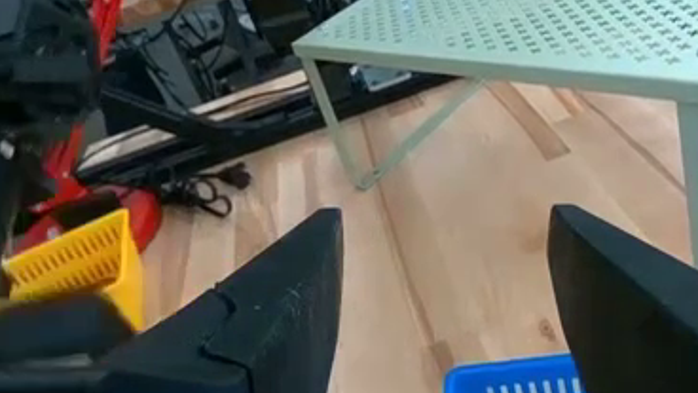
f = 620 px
Which object lies further away from the lens, the spot at [80, 114] or the spot at [397, 247]?
The spot at [397, 247].

Camera-wise, the spot at [88, 335] or the spot at [624, 352], which is closer?
The spot at [624, 352].

Between the spot at [657, 352] and the spot at [397, 247], what's the distance (inches)?
About 16.8 inches.

